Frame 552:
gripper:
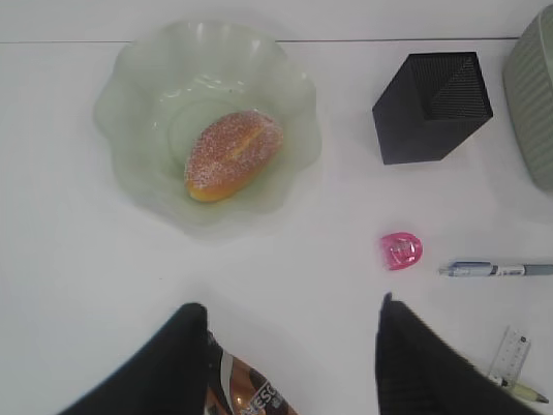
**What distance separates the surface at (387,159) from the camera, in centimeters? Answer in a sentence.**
Relative to the camera, the surface at (387,159) sits at a depth of 55.6 cm.

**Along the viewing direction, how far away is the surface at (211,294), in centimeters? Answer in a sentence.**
Seen from the camera, the surface at (211,294) lies at a depth of 49.5 cm.

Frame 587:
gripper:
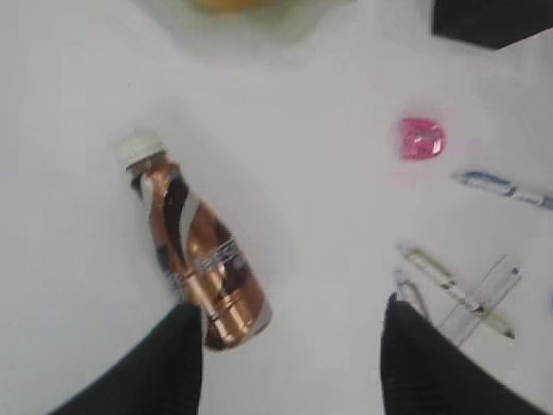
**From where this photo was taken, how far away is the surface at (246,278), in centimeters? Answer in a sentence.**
From where the picture was taken, the surface at (246,278) is about 35.6 cm away.

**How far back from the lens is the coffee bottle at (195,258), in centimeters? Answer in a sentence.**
The camera is separated from the coffee bottle at (195,258) by 34.2 cm.

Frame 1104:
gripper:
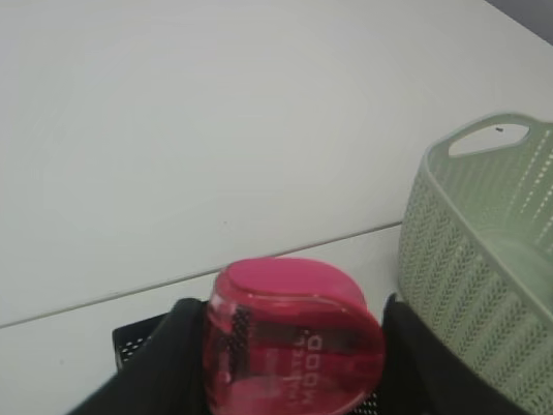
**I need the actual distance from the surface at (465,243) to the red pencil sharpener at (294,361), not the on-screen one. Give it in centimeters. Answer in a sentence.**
The distance separating the surface at (465,243) and the red pencil sharpener at (294,361) is roughly 15.5 cm.

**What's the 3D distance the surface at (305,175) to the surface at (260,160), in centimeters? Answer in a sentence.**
From the surface at (305,175) to the surface at (260,160) it is 3.6 cm.

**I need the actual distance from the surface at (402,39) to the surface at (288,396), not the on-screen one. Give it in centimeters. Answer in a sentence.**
The straight-line distance between the surface at (402,39) and the surface at (288,396) is 54.9 cm.

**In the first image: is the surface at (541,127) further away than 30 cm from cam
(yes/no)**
Yes.

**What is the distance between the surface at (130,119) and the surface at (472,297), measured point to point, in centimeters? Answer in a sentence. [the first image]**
The 3D distance between the surface at (130,119) and the surface at (472,297) comes to 39.5 cm.

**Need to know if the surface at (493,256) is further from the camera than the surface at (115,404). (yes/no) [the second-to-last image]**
Yes.

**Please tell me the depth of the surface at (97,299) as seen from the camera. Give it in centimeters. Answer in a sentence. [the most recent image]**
Measured from the camera, the surface at (97,299) is 27.8 cm away.

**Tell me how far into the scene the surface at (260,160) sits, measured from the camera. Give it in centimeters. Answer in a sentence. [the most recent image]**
The camera sees the surface at (260,160) at a depth of 38.7 cm.

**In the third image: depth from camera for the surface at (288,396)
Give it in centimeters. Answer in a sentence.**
The z-distance from the camera to the surface at (288,396) is 11.0 cm.

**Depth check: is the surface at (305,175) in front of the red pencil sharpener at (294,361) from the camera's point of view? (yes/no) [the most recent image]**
No.

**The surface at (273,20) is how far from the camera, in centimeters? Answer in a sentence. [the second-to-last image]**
The surface at (273,20) sits 39.6 cm from the camera.

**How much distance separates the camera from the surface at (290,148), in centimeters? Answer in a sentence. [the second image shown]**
The distance between the camera and the surface at (290,148) comes out to 41.8 cm.

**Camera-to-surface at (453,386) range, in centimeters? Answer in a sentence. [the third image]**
The distance between the lens and the surface at (453,386) is 8.2 cm.

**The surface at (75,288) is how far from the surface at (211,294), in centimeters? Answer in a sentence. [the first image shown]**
A straight line from the surface at (211,294) to the surface at (75,288) would be 12.5 cm long.

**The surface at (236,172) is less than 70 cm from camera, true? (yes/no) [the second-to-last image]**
Yes.

